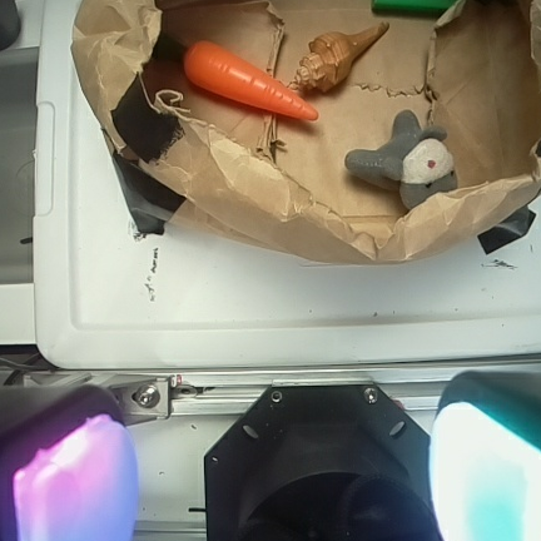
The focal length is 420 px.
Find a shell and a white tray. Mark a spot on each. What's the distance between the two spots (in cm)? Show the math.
Shell: pixel (334, 54), depth ≈ 25.5 cm
White tray: pixel (326, 298), depth ≈ 27.6 cm
Offset across the image ≈ 15.5 cm
Depth offset = 27.6 - 25.5 = 2.1 cm
Distance = √(offset across the image² + depth offset²) = √(15.5² + 2.1²) = 15.6 cm
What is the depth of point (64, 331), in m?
0.281
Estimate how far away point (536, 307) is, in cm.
27.2
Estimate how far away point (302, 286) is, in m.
0.277
